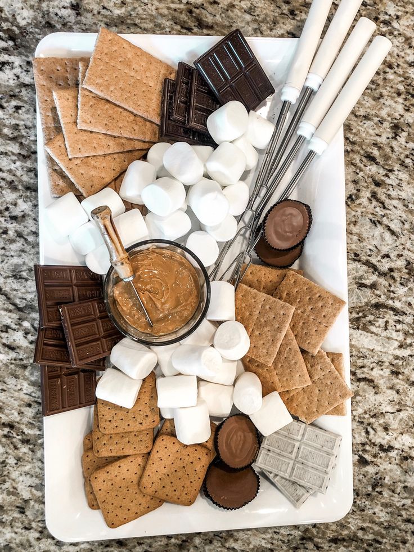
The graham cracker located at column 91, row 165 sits 67.1 cm from the camera.
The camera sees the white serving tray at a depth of 70.1 cm.
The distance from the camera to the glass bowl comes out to 65.8 cm.
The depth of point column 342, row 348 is 68.7 cm.
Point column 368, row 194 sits 74.9 cm from the camera.
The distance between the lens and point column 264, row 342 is 67.8 cm.
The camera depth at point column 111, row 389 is 65.9 cm.
